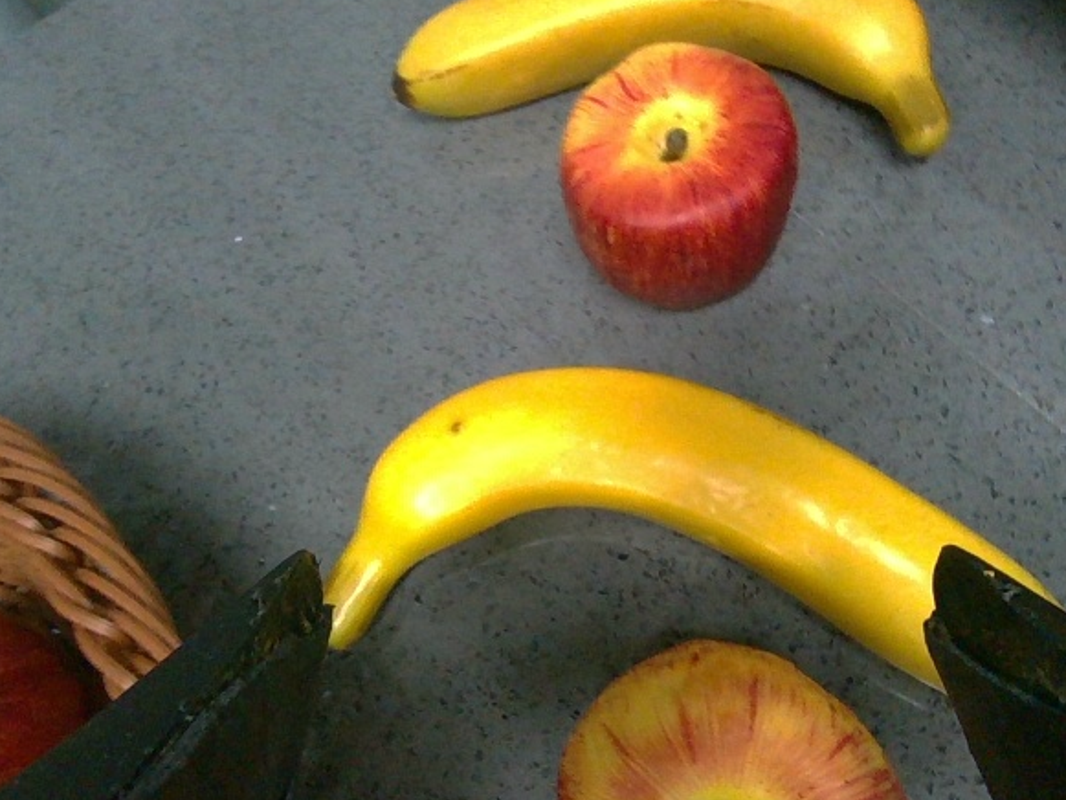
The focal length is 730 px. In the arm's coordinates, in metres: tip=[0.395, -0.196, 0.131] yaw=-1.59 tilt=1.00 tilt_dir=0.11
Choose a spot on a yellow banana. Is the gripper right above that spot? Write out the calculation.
Yellow banana: pixel (830, 19)
Going straight down, the gripper lands at: (648, 664)
Error right in the picture ≈ 0.070 m
Error up in the picture ≈ 0.193 m
Picture right, in the arm's axes = (cos(yaw), sin(yaw)) = (cos(-1.59), sin(-1.59)) = (-0.019, -1.000)
Picture up, in the arm's axes = (-sin(yaw), cos(yaw)) = (1.000, -0.019)
Move = error right * picture right + error up * picture up = 0.070 * (-0.019, -1.000) + 0.193 * (1.000, -0.019) = (0.192, -0.074) m
Goal = tip + move = (0.395, -0.196) + (0.192, -0.074) = (0.587, -0.270) m
Distance to move = sqrt(0.192^2 + (-0.074)^2) = 0.206 m
Lined up (within 0.02 m)? 0.206 >= 0.02, so no
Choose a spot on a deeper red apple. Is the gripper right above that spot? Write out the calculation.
Deeper red apple: pixel (26, 698)
Going straight down, the gripper lands at: (648, 664)
Error right in the picture ≈ -0.147 m
Error up in the picture ≈ -0.014 m
Picture right, in the arm's axes = (cos(yaw), sin(yaw)) = (cos(-1.59), sin(-1.59)) = (-0.019, -1.000)
Picture up, in the arm's axes = (-sin(yaw), cos(yaw)) = (1.000, -0.019)
Move = error right * picture right + error up * picture up = -0.147 * (-0.019, -1.000) + (-0.014) * (1.000, -0.019) = (-0.011, 0.147) m
Goal = tip + move = (0.395, -0.196) + (-0.011, 0.147) = (0.384, -0.049) m
Distance to move = sqrt((-0.011)^2 + 0.147^2) = 0.147 m
Lined up (within 0.02 m)? 0.147 >= 0.02, so no
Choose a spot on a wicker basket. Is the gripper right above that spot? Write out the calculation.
Wicker basket: pixel (43, 558)
Going straight down, the gripper lands at: (648, 664)
Error right in the picture ≈ -0.130 m
Error up in the picture ≈ 0.014 m
Picture right, in the arm's axes = (cos(yaw), sin(yaw)) = (cos(-1.59), sin(-1.59)) = (-0.019, -1.000)
Picture up, in the arm's axes = (-sin(yaw), cos(yaw)) = (1.000, -0.019)
Move = error right * picture right + error up * picture up = -0.130 * (-0.019, -1.000) + 0.014 * (1.000, -0.019) = (0.016, 0.130) m
Goal = tip + move = (0.395, -0.196) + (0.016, 0.130) = (0.411, -0.066) m
Distance to move = sqrt(0.016^2 + 0.130^2) = 0.131 m
Lined up (within 0.02 m)? 0.131 >= 0.02, so no
